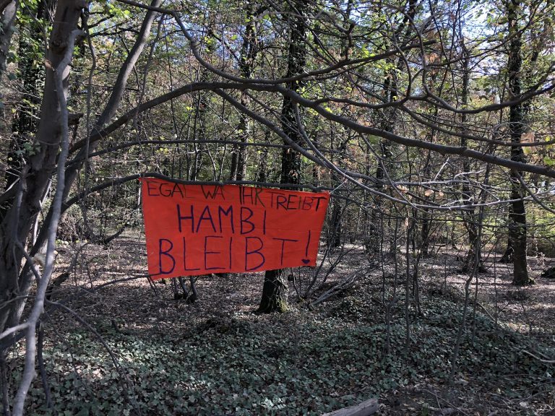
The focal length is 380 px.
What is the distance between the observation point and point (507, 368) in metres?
5.03

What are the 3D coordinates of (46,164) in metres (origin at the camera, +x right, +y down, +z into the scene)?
(-1.90, -0.36, 3.13)

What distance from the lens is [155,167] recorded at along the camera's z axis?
5.40m

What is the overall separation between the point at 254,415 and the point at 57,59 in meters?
3.60

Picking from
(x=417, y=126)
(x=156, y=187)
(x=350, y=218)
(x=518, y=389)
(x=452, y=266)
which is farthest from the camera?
(x=452, y=266)

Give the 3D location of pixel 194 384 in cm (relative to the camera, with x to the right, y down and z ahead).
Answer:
(-91, 193, 416)

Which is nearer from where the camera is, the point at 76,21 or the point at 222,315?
the point at 76,21

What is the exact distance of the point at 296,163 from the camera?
22.6 feet

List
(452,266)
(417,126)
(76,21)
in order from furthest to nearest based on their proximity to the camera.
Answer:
(452,266) → (417,126) → (76,21)

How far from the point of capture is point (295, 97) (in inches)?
105

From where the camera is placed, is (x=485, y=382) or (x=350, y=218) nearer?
(x=485, y=382)

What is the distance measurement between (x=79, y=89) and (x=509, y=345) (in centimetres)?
762

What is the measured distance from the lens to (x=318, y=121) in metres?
7.14

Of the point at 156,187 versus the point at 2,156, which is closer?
the point at 156,187

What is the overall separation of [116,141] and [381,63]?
12.9 ft

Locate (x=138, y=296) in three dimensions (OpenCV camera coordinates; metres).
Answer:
(-2.87, 1.83, 7.84)

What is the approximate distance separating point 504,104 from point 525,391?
4.05 metres

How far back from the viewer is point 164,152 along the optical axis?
6152 millimetres

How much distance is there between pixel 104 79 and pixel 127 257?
224 inches

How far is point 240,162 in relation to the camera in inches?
375

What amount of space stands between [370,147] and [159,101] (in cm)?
180

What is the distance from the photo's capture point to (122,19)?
21.1 feet

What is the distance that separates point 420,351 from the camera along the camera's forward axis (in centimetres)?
537
